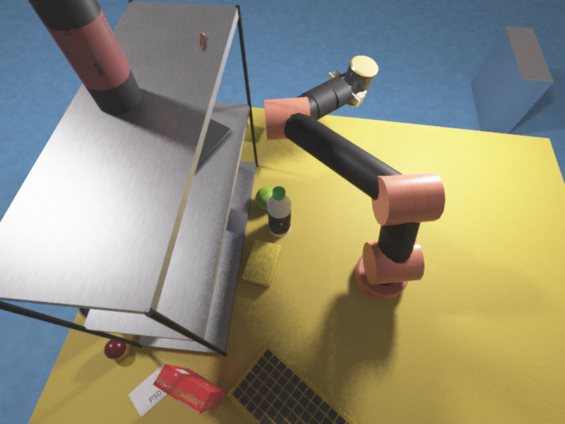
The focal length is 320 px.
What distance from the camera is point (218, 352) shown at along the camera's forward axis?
616 millimetres

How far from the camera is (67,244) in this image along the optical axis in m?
0.336

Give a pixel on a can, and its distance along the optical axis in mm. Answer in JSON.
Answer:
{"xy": [360, 75], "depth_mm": 792}

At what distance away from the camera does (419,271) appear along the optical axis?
655 mm

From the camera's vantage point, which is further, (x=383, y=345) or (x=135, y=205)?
(x=383, y=345)

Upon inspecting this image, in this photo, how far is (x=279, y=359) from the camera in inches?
26.84

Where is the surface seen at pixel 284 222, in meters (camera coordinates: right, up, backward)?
(0.006, -0.027, -0.772)

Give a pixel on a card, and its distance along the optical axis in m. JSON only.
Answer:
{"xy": [147, 393], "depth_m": 0.663}

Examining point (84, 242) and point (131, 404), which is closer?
point (84, 242)

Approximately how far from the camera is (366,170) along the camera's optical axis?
607 millimetres

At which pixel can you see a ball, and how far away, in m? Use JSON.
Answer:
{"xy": [114, 349], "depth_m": 0.668}

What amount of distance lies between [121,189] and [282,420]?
1.775ft

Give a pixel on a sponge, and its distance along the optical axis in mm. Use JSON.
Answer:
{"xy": [261, 263], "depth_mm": 771}

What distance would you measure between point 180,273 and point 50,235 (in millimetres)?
232

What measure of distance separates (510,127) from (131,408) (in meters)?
2.273

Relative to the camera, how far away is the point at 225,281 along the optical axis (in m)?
0.761

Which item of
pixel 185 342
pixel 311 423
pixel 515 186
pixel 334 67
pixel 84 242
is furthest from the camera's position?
pixel 334 67

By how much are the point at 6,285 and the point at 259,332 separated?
0.505 metres

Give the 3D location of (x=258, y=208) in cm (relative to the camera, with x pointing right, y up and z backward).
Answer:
(-6.7, 0.9, -87.7)

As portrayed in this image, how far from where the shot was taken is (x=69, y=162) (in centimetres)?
38.8

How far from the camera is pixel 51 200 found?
0.362 meters
